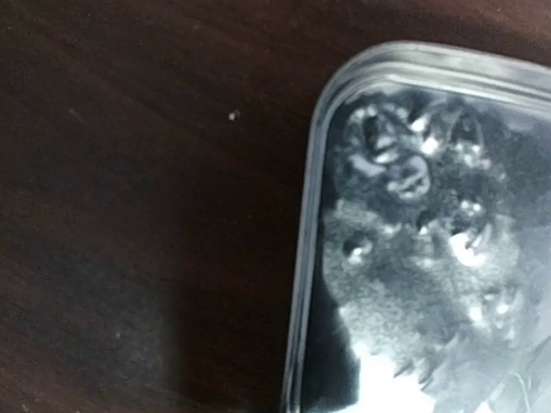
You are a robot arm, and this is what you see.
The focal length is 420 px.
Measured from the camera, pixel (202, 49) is 9.4 cm away.
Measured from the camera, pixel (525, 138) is 9.5 cm away.
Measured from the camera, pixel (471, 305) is 10.1 cm away.
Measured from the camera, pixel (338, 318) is 10.0 cm away.
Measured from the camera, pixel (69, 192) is 9.7 cm away.
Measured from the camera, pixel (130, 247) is 9.9 cm away.
